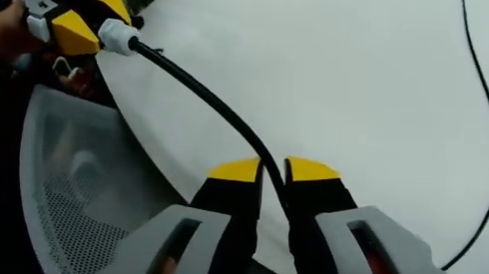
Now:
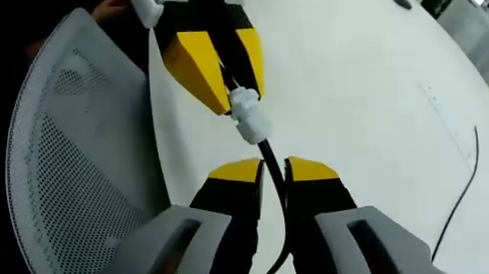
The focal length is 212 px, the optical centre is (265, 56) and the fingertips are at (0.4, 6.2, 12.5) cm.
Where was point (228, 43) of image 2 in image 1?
[88, 7]
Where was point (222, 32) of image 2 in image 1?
[84, 5]
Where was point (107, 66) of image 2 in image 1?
[82, 118]
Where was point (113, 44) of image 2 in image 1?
[79, 99]
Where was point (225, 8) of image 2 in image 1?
out of view
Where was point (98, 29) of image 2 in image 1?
[61, 93]
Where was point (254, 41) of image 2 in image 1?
out of view
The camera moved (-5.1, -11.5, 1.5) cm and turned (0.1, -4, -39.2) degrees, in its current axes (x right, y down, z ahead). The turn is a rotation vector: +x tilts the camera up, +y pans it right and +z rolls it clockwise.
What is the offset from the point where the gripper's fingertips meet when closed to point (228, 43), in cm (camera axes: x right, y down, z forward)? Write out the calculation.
In image 1: (88, 7)
Lens distortion: too large to triangulate
Estimated depth ≈ 13.6 cm
Right of the camera = (x − centre x) × depth / focal length = (228 − 265) × 13.6 / 212 = -2.4 cm
Down from the camera = (y − centre y) × depth / focal length = (43 − 56) × 13.6 / 212 = -0.8 cm
Offset = (right, down, depth) − fingertips = (-2.4, -0.8, 13.6) − (0.4, 6.2, 12.5) = (-2.8, -7.0, 1.1) cm
Would closing now pinch that exact spot? no
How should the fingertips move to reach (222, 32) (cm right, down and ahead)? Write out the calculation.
In image 1: (84, 5)
Lens distortion: too large to triangulate
Estimated depth ≈ 13.8 cm
Right of the camera = (x − centre x) × depth / focal length = (222 − 265) × 13.8 / 212 = -2.8 cm
Down from the camera = (y − centre y) × depth / focal length = (32 − 56) × 13.8 / 212 = -1.6 cm
Offset = (right, down, depth) − fingertips = (-2.8, -1.6, 13.8) − (0.4, 6.2, 12.5) = (-3.2, -7.8, 1.3) cm
Would closing now pinch that exact spot? no
